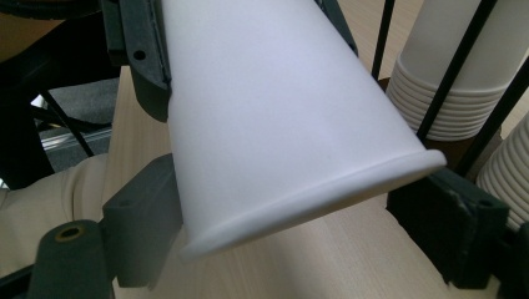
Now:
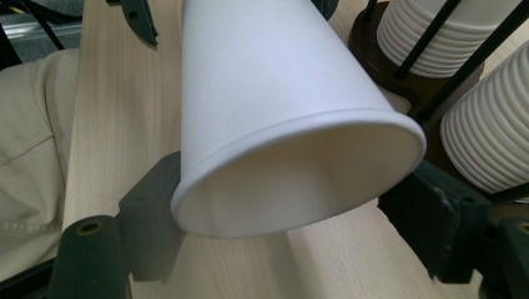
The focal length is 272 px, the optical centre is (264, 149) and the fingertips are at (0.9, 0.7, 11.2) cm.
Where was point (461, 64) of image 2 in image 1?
[480, 124]
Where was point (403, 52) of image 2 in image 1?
[416, 121]
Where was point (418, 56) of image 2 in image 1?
[433, 123]
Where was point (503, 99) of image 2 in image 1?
out of view
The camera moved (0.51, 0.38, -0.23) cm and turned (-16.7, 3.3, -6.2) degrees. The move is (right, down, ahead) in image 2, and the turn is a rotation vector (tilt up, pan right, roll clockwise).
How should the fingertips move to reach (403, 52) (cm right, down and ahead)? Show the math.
Match in image 1: (416, 121)
Lens distortion: small
With the camera's turn undone = (416, 121) rotated by (16.7, -3.3, 6.2) degrees = (412, 55)
Disparity in x = 412 − 403 = 9 px, too small to triangulate
Depth by eye ≈ 19.6 cm
Right of the camera = (x − centre x) × depth ÷ focal length = (403 − 264) × 19.6 ÷ 272 = 10.0 cm
Down from the camera = (y − centre y) × depth ÷ focal length = (52 − 149) × 19.6 ÷ 272 = -7.0 cm
From the fingertips = (right, down, depth) − fingertips = (10.0, -7.0, 19.6) − (0.9, 0.7, 11.2) = (9.1, -7.7, 8.4) cm
If I closed now, would that point be between the fingertips? no
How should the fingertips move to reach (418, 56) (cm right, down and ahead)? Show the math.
Match in image 1: (433, 123)
Lens distortion: small
With the camera's turn undone = (433, 123) rotated by (16.7, -3.3, 6.2) degrees = (428, 60)
Disparity in x = 428 − 418 = 10 px
Pixels from centre = 428 − 264 = 164 px
Depth = (focal length × move right − pixels from centre × move ahead) ÷ disparity = (272 × 0.51 − 164 × (-0.23)) ÷ 10 = (138.72 − (-37.72)) ÷ 10 = 176.44 ÷ 10 = 17.6 cm
Right of the camera ≈ 10.1 cm
Down from the camera ≈ -6.1 cm
From the fingertips = (right, down, depth) − fingertips = (10.1, -6.1, 17.6) − (0.9, 0.7, 11.2) = (9.2, -6.8, 6.4) cm
If I closed now, would that point be between the fingertips? no
